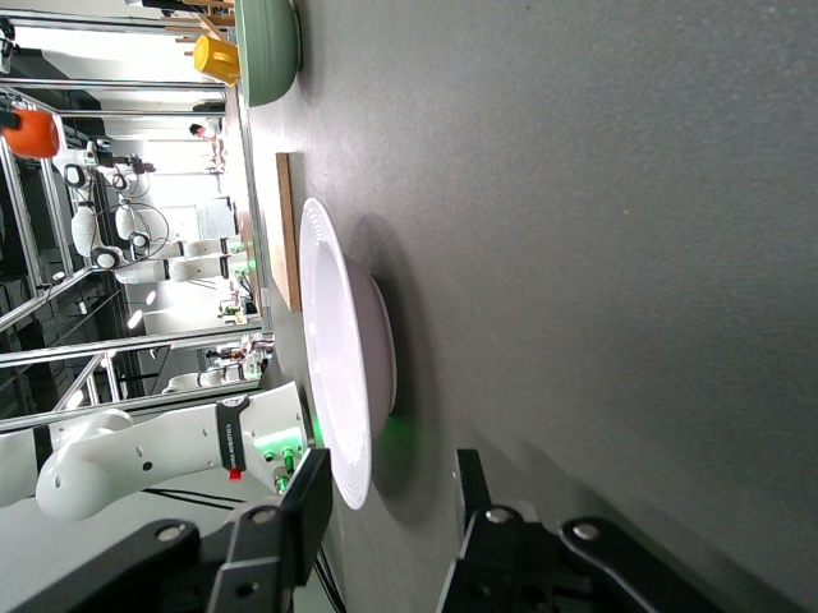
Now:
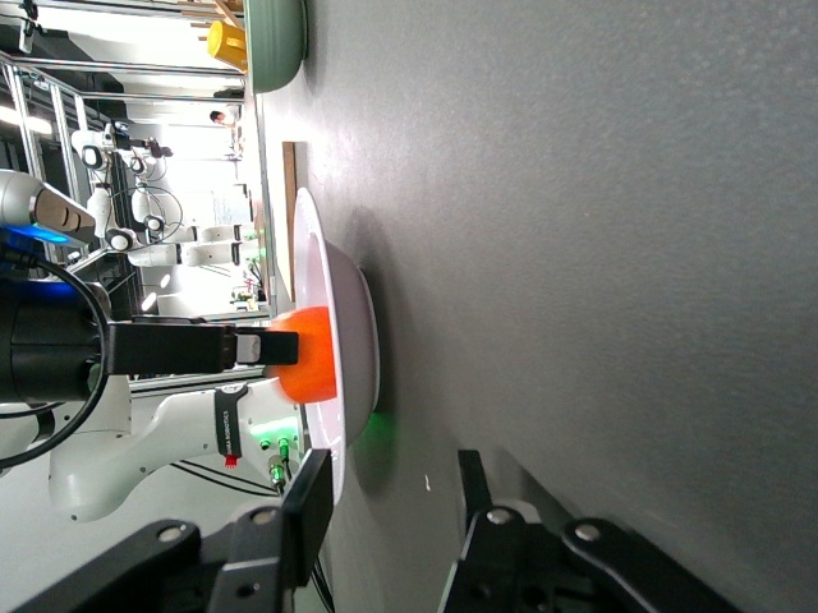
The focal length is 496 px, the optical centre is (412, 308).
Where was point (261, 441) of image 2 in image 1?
[265, 452]
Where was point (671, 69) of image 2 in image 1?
[710, 76]
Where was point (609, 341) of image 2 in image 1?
[653, 329]
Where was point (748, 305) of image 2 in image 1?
[798, 287]
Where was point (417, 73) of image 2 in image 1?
[432, 83]
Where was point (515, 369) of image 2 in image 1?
[552, 362]
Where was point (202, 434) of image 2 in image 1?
[205, 450]
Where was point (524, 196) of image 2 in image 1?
[557, 197]
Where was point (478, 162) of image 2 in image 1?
[504, 167]
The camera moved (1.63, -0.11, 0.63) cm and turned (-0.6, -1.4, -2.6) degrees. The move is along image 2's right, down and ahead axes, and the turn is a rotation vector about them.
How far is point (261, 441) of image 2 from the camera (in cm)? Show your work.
Match in image 1: (265, 452)
Lens distortion: small
With the camera's turn undone = (265, 452) rotated by (0.6, 1.4, 2.6) degrees = (272, 439)
Disparity in x = 272 - 261 = 11 px
Pixels from centre = 272 - 412 = -140 px
Depth = (focal length * move right - pixels from centre * move ahead) / disparity = (496 * 1.63 - (-140) * 0.63) / 11 = (808.48 - (-88.2)) / 11 = 896.68 / 11 = 81.5 cm
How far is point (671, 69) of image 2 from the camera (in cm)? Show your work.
Match in image 1: (710, 76)
Lens distortion: small
With the camera's turn undone = (710, 76) rotated by (0.6, 1.4, 2.6) degrees = (739, 80)
Disparity in x = 739 - 671 = 68 px
Pixels from centre = 739 - 412 = 327 px
Depth = (focal length * move right - pixels from centre * move ahead) / disparity = (496 * 1.63 - 327 * 0.63) / 68 = (808.48 - 206.01) / 68 = 602.47 / 68 = 8.9 cm
